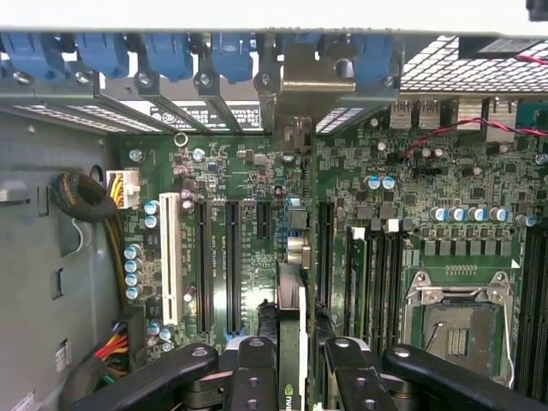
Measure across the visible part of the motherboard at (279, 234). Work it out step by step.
True span ≈ 27.4 cm
Opposite edges: (125, 224), (525, 251)
Span in the image = √((525 − 125)² + (251 − 224)²) = 401 px
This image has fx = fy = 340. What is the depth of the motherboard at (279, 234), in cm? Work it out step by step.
Depth = focal length × true span ÷ span in the image = 340 × 27.4 ÷ 401 = 23.2 cm
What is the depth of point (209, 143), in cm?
22.1
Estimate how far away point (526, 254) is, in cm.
23.1
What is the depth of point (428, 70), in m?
0.148
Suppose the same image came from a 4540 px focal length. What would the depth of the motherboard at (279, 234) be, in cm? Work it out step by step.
Depth = focal length × true span ÷ span in the image = 4540 × 27.4 ÷ 401 = 310.2 cm
